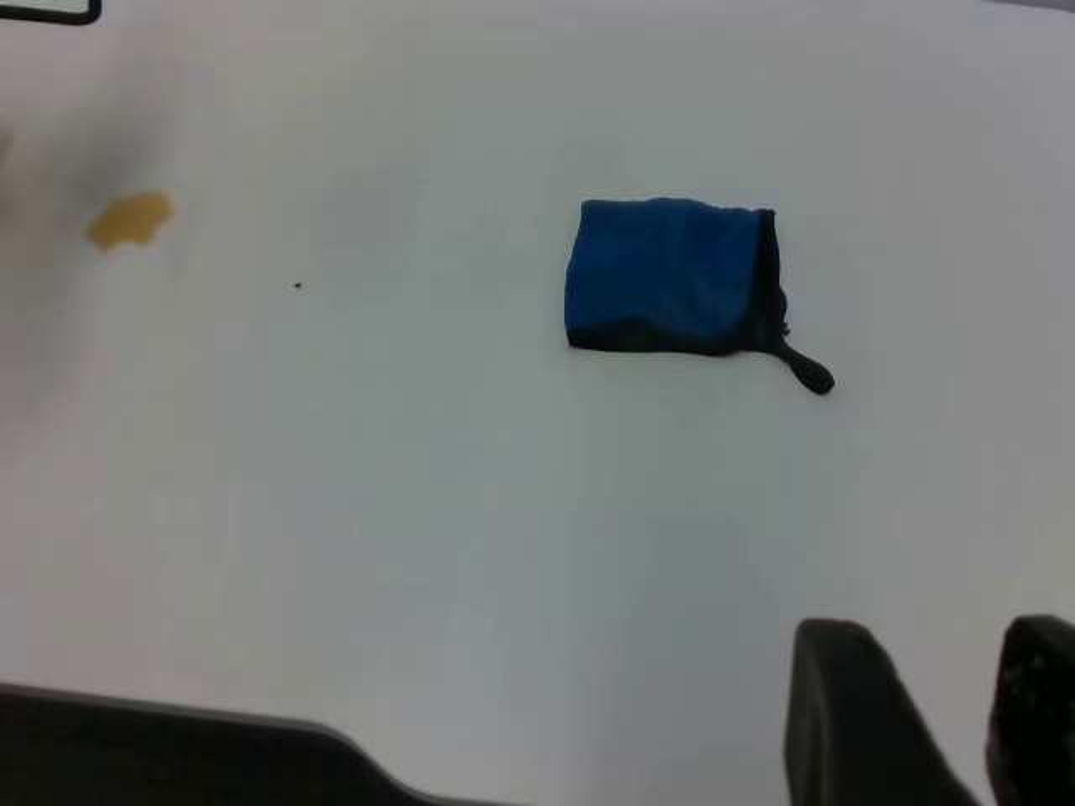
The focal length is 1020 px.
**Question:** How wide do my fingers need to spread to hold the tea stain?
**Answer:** about 49 millimetres

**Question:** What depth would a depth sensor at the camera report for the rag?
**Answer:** about 586 millimetres

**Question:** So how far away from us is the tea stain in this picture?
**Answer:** about 621 millimetres

